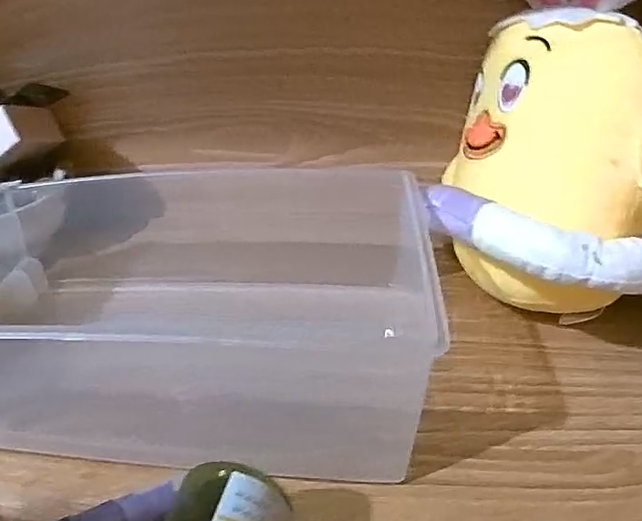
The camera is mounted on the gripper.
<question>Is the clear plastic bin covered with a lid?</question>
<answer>No, it's open.</answer>
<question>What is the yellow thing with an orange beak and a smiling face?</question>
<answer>A plush chick toy.</answer>
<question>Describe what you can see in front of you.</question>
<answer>A clear plastic bin sits on a wood-grain surface, with a yellow plush toy to its right. A dark green object with a pale label is at the bottom edge, next to something purple. A dark, boxy object is partly visible at the left edge.</answer>
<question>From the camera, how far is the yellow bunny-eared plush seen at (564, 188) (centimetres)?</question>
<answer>24.9</answer>
